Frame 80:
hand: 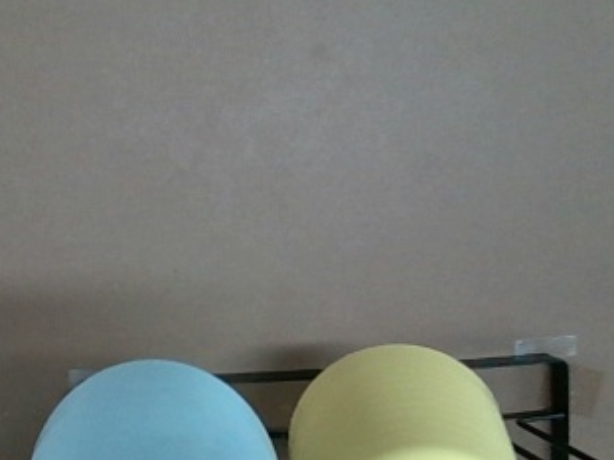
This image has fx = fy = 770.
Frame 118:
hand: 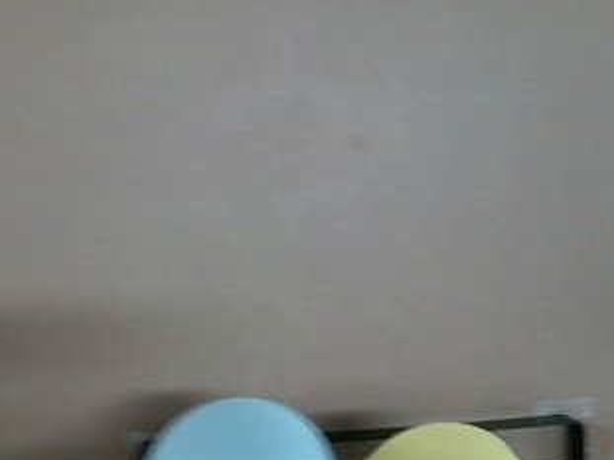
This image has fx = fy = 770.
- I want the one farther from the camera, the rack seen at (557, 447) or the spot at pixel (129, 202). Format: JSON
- {"answer": "rack seen at (557, 447)"}
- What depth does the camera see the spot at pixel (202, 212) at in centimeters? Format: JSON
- {"answer_cm": 36.7}
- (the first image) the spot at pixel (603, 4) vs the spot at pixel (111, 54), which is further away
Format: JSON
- {"answer": "spot at pixel (603, 4)"}
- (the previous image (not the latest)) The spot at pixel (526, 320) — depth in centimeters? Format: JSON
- {"answer_cm": 38.2}
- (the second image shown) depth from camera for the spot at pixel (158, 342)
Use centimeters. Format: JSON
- {"answer_cm": 36.2}
